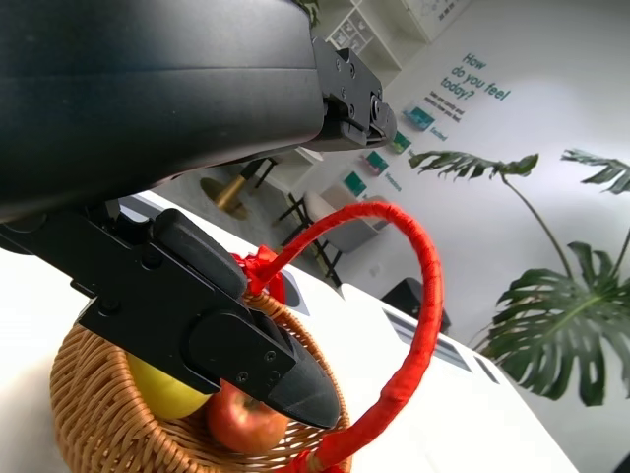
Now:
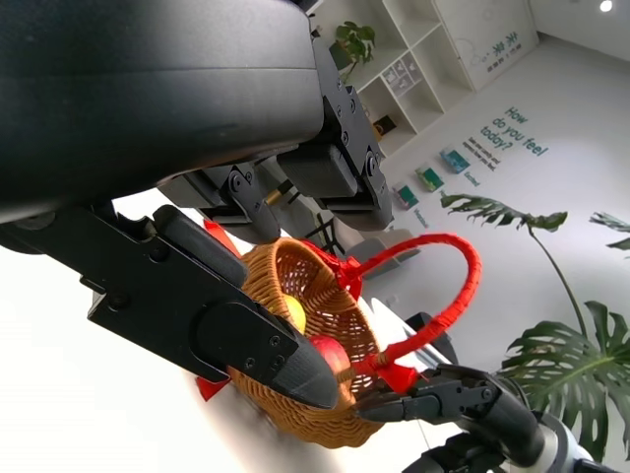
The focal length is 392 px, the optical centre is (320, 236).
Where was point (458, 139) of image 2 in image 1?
[419, 95]
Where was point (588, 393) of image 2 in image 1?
[582, 336]
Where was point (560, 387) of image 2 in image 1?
[554, 335]
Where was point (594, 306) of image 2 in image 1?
[577, 247]
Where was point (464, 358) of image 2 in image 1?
[454, 316]
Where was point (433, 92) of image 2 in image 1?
[387, 49]
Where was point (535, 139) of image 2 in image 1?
[497, 83]
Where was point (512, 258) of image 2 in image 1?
[489, 209]
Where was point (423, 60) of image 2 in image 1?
[372, 16]
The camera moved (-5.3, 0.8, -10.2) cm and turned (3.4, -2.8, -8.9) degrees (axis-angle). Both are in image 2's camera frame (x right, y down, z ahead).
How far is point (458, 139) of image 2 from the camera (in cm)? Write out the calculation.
In image 1: (419, 95)
Lens distortion: small
With the camera's turn undone = (419, 95) rotated by (-3.4, 2.8, 8.9) degrees = (456, 137)
Shift in x = 456 − 458 = -2 px, too small to triangulate
Estimated depth ≈ 372.7 cm
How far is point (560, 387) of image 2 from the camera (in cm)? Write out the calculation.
In image 1: (554, 335)
Lens distortion: small
With the camera's turn undone = (554, 335) rotated by (-3.4, 2.8, 8.9) degrees = (565, 402)
Shift in y = 402 − 387 = 15 px
Pixels from centre = 402 − 236 = 166 px
Depth = (focal length × move down − pixels from centre × move ahead) / shift = (392 × 0.8 − 166 × (-10.2)) / 15 = (313.6 − (-1693.2)) / 15 = 2006.8 / 15 = 133.8 cm
